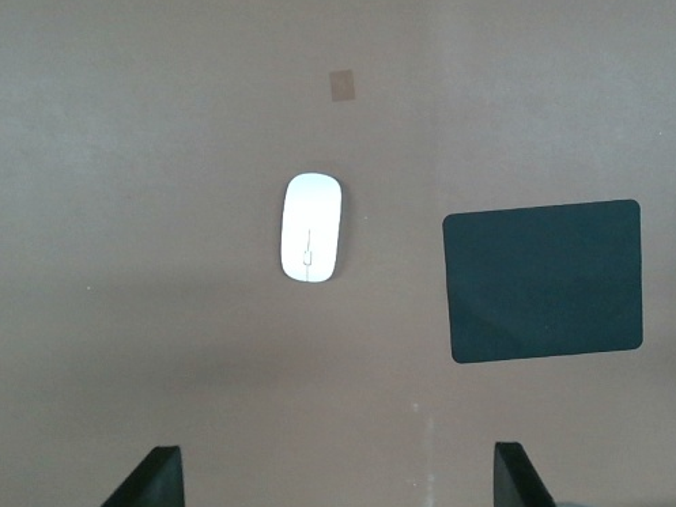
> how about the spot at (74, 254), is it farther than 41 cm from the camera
yes
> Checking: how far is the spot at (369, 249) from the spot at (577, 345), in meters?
0.247 m
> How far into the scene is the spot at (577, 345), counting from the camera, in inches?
21.6 in
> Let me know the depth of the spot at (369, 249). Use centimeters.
55.2 cm
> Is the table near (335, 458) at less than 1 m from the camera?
yes
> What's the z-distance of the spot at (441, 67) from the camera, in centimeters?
51.8 cm
